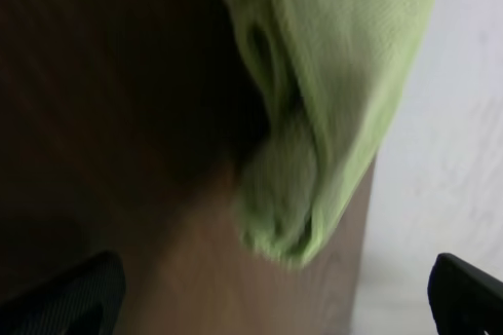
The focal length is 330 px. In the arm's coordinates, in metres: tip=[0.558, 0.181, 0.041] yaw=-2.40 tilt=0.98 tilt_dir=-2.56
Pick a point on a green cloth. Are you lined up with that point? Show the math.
Green cloth: at (329, 20)
Where the gripper would land if lowered straight down: (164, 206)
Error right in the image ≈ 0.033 m
Error up in the image ≈ 0.061 m
Image right, in the arm's axes = (cos(yaw), sin(yaw)) = (cos(-2.40), sin(-2.40)) = (-0.737, -0.675)
Image up, in the arm's axes = (-sin(yaw), cos(yaw)) = (0.675, -0.737)
Move = error right * image right + error up * image up = 0.033 * (-0.737, -0.675) + 0.061 * (0.675, -0.737) = (0.017, -0.067) m
Goal = tip + move = (0.558, 0.181) + (0.017, -0.067) = (0.575, 0.114) m
Length of the move = sqrt(0.017^2 + (-0.067)^2) = 0.069 m
Lined up (within 0.02 m)? 0.069 >= 0.02, so no
